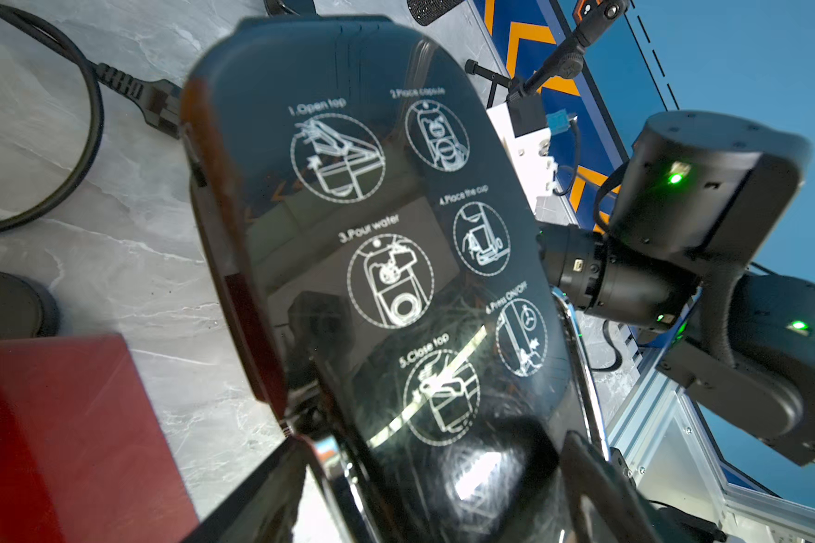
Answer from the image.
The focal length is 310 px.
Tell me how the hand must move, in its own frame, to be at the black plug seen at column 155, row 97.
Left by 0.215 metres, up by 0.093 metres, forward by 0.209 metres
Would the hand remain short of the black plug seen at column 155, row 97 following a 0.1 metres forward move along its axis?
Yes
